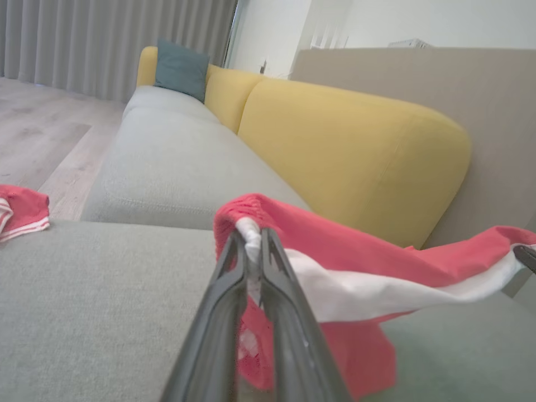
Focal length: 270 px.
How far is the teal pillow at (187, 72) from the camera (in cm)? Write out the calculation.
Real size ~ 43.0 cm
Opposite edges: (157, 62), (205, 78)
Size in the image = sqrt((205 - 157)**2 + (78 - 62)**2) = 51 px
Depth = focal length * real size / size in the image = 270 * 43.0 / 51 = 227.6 cm
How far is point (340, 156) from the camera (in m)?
0.756
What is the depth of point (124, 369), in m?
0.202
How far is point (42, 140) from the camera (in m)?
1.523
